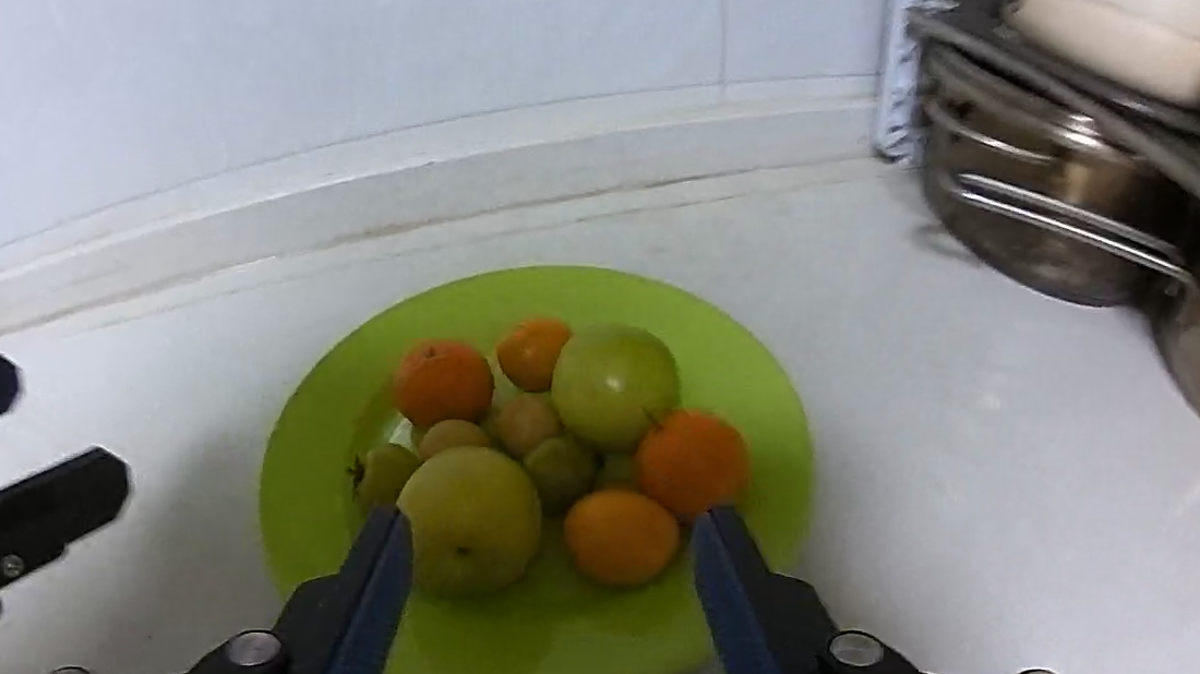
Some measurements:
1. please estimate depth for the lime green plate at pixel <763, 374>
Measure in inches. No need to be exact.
11 inches
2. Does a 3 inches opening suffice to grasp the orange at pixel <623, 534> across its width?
yep
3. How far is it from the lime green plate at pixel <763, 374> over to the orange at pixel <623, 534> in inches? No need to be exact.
4 inches
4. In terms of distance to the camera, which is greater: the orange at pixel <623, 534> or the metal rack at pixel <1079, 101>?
the metal rack
